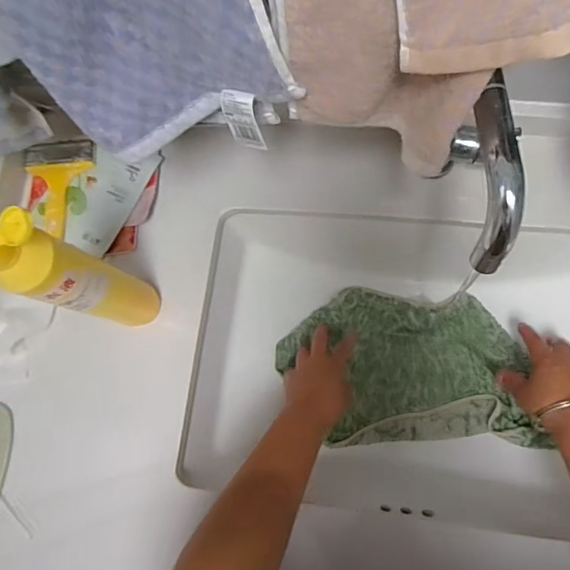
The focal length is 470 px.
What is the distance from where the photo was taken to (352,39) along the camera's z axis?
303 millimetres

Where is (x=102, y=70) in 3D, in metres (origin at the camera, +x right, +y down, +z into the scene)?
(-0.124, -0.146, 0.350)

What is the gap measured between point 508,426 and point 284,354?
0.310 metres

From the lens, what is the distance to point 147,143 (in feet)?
1.283

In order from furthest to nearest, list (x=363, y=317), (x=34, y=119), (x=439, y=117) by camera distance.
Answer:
(x=363, y=317)
(x=34, y=119)
(x=439, y=117)

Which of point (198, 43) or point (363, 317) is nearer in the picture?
point (198, 43)

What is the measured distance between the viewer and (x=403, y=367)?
658 millimetres

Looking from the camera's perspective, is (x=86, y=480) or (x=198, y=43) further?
(x=86, y=480)

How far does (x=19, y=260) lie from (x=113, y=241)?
0.773ft

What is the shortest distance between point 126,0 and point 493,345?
0.556 m

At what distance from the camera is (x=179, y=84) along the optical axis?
1.198ft

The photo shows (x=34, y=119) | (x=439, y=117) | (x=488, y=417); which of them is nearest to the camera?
(x=439, y=117)

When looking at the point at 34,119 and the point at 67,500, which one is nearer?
the point at 34,119

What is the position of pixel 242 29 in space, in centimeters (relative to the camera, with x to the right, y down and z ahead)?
(-2.3, -15.0, 29.3)

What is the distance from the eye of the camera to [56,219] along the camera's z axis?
624 millimetres

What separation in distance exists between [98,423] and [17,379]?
0.350ft

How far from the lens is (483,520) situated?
55.5 cm

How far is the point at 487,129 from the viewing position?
301 millimetres

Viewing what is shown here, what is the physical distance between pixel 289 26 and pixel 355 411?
49.3 cm

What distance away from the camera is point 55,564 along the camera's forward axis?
0.561 m

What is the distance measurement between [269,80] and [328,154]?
0.926 feet

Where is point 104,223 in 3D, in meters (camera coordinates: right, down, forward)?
(-0.218, -0.073, 0.607)

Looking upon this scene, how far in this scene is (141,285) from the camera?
53.6cm
